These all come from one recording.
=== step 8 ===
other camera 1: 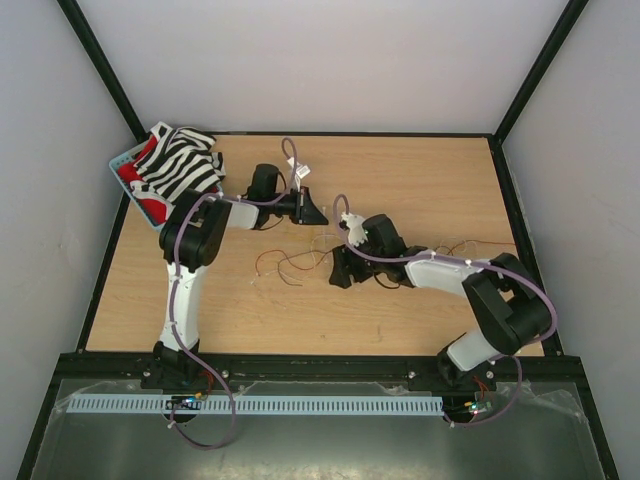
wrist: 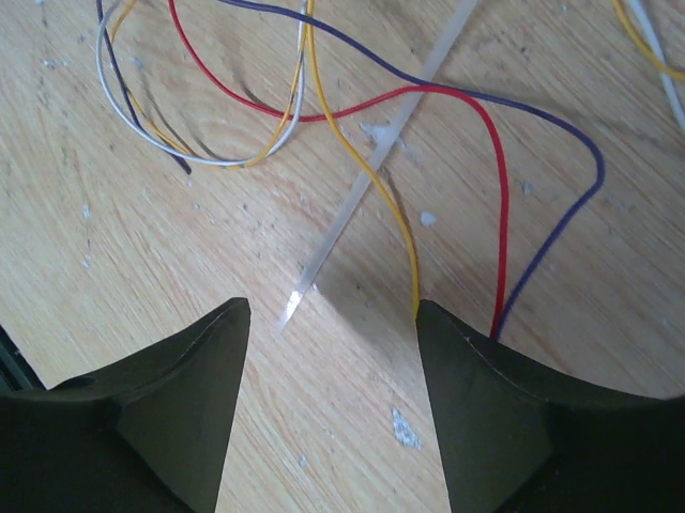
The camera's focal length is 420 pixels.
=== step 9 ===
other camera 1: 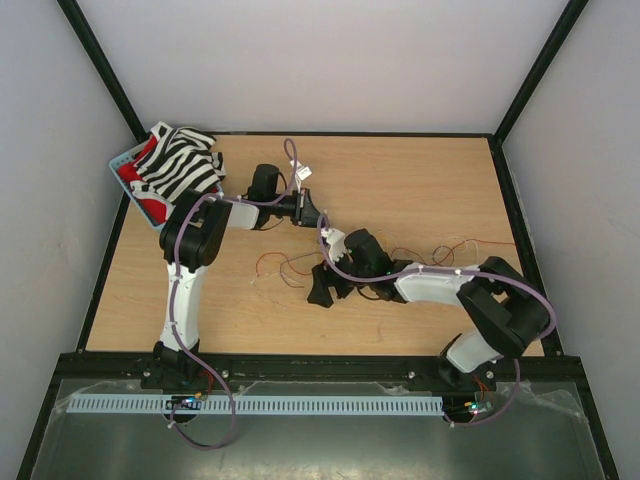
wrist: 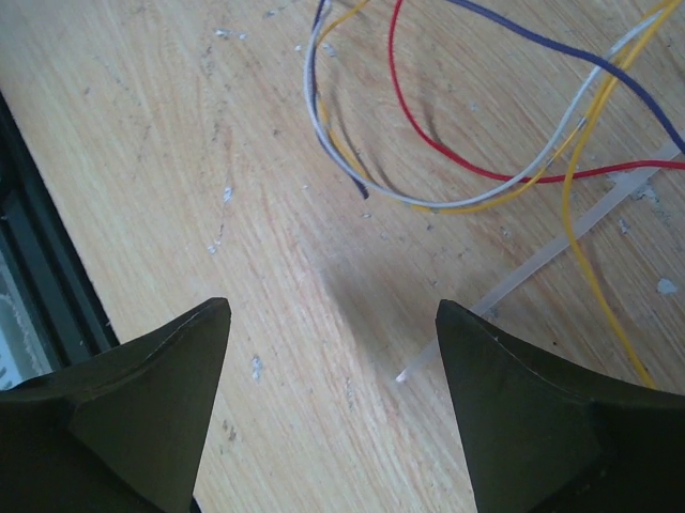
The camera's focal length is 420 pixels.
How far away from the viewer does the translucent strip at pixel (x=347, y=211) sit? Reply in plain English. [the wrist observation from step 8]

The depth at the translucent strip at pixel (x=347, y=211) is 165 millimeters.

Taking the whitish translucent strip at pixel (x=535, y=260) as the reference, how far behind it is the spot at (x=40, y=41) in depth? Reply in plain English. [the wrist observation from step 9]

The range offset of the spot at (x=40, y=41) beyond the whitish translucent strip at pixel (x=535, y=260) is 119 millimeters.

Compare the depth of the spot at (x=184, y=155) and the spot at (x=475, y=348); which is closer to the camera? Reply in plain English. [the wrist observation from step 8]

Between the spot at (x=184, y=155) and the spot at (x=475, y=348), the one that comes first in depth is the spot at (x=475, y=348).

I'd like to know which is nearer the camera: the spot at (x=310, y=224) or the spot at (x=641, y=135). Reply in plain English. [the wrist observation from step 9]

Comparing the spot at (x=310, y=224) and the spot at (x=641, y=135), the smaller distance from the camera belongs to the spot at (x=641, y=135).

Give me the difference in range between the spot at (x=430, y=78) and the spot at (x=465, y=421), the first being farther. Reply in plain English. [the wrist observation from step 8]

The distance from the camera to the spot at (x=430, y=78) exceeds that to the spot at (x=465, y=421) by 49 millimeters.

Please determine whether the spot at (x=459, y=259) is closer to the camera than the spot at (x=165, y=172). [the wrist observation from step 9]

yep

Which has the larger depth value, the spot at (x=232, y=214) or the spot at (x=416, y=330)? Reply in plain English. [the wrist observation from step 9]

Of the two, the spot at (x=232, y=214) and the spot at (x=416, y=330), the farther is the spot at (x=232, y=214).

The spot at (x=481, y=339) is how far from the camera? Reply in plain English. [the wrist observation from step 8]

The spot at (x=481, y=339) lies at roughly 105 millimeters from the camera.

